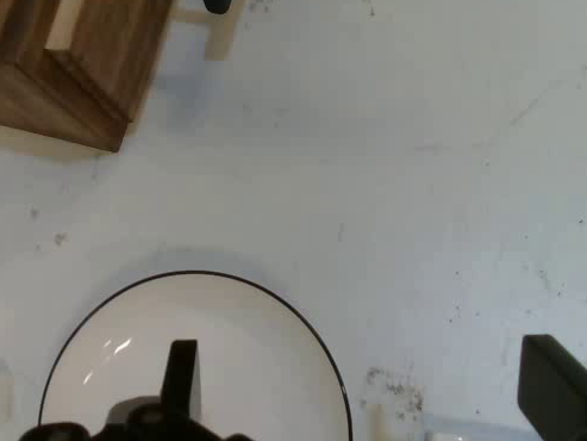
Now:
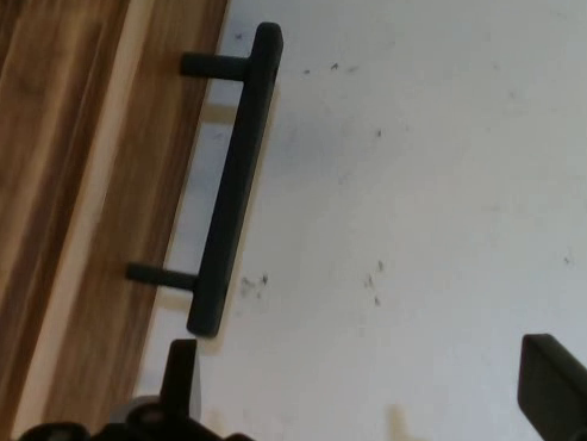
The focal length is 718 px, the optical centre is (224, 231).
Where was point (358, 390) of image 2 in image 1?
[347, 87]
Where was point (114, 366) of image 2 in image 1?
[133, 41]
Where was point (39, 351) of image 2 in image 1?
out of view
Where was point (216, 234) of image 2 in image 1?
out of view
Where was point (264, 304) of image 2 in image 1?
[270, 16]
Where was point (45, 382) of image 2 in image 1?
[77, 2]
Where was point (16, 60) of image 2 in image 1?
out of view
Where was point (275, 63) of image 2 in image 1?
out of view
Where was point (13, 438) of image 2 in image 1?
[47, 46]
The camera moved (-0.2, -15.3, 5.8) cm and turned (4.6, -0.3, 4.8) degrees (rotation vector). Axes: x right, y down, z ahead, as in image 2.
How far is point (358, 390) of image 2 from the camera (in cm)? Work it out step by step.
In image 1: (347, 87)
Lens distortion: small
With the camera's turn undone = (347, 87) rotated by (-4.6, 0.3, -4.8) degrees = (339, 136)
Shift in y = 136 - 390 = -254 px
Pixels from centre = 136 - 231 = -95 px
Depth = (focal length × move down - pixels from centre × move ahead) / shift = (718 × (-15.3) - (-95) × 5.8) / (-254) = (-10985.4 - (-551)) / (-254) = -10434.4 / (-254) = 41.1 cm
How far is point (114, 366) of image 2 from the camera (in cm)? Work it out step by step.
In image 1: (133, 41)
Lens distortion: small
With the camera's turn undone = (133, 41) rotated by (-4.6, 0.3, -4.8) degrees = (125, 109)
Shift in y = 109 - 366 = -257 px
Pixels from centre = 109 - 231 = -122 px
Depth = (focal length × move down - pixels from centre × move ahead) / shift = (718 × (-15.3) - (-122) × 5.8) / (-257) = (-10985.4 - (-707.6)) / (-257) = -10277.8 / (-257) = 40.0 cm
